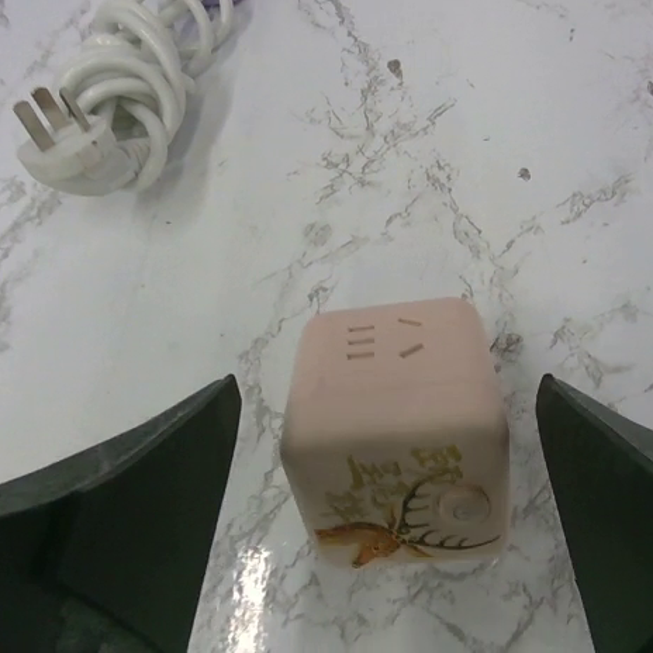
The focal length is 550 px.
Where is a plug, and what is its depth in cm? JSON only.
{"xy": [79, 159], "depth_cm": 20.4}
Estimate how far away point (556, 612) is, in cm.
17.3
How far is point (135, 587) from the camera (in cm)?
9.0
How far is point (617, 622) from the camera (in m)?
0.100
